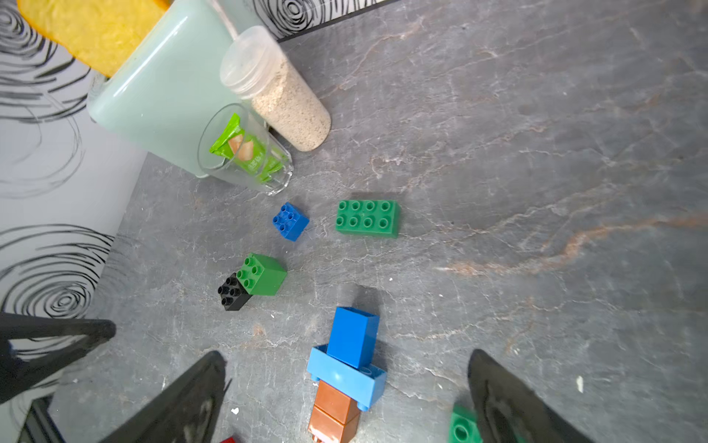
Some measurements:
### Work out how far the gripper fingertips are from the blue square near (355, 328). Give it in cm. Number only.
12.4

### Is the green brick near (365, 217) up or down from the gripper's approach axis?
down

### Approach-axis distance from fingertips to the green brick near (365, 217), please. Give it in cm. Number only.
16.4

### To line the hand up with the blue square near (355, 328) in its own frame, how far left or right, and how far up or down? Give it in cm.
0.6 to the right, 8.5 down

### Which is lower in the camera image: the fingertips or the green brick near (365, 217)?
the fingertips

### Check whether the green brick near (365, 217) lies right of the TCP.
yes

